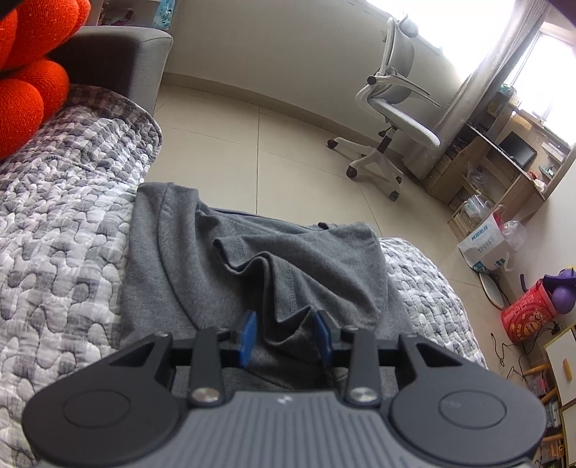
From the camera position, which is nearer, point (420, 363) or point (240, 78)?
point (420, 363)

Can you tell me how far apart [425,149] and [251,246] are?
215.8cm

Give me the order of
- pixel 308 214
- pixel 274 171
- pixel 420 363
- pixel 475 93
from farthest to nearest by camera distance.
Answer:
1. pixel 475 93
2. pixel 274 171
3. pixel 308 214
4. pixel 420 363

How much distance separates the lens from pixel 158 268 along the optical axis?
182 millimetres

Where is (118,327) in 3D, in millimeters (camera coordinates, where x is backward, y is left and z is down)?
(-149, 109, 49)

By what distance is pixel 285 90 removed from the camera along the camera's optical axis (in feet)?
5.498

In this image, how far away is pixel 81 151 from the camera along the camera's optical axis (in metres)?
0.260

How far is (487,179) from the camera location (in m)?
1.687

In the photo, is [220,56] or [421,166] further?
[421,166]

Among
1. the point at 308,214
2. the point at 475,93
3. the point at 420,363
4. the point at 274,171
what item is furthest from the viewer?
the point at 475,93

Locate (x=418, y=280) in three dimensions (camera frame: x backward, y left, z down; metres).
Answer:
(-0.325, -0.178, 0.036)

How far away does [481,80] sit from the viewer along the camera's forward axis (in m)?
1.301

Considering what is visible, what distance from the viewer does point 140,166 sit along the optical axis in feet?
1.248

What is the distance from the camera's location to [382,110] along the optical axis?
4.134 ft

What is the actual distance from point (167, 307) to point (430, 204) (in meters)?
2.092

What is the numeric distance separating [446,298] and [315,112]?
1.865 meters

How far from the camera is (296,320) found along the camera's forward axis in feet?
0.506

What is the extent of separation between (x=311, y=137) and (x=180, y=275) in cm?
170.4

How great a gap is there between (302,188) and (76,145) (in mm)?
1005

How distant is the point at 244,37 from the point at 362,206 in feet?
4.472

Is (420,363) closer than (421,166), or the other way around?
(420,363)

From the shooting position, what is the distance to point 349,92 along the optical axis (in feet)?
5.558

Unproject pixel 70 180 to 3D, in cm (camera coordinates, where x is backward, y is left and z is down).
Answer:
(-22.4, 24.0, -8.3)
